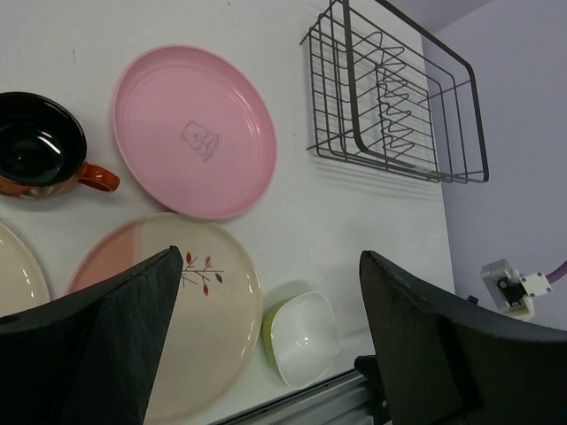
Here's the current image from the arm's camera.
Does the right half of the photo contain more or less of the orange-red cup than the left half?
Less.

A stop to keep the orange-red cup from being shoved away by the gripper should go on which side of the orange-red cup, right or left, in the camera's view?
Left.

